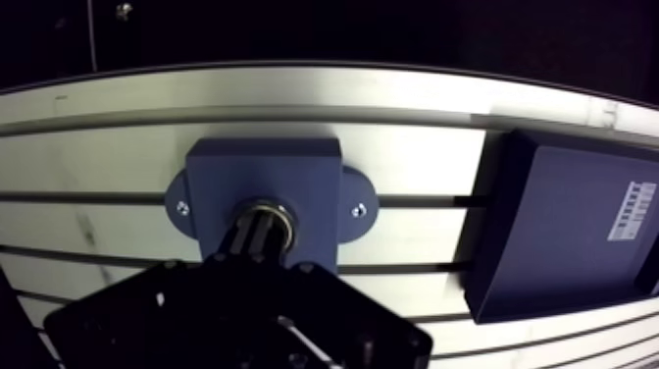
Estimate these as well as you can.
Operator: Which is further off, the spot at (610, 112) or the spot at (565, 338)?
Robot: The spot at (565, 338)
Operator: I want to know how far the spot at (425, 325) is from the camera.
Robot: 26.6 cm
Operator: Compute the depth of the spot at (644, 190) in camera coordinates.
Robot: 20.7 cm
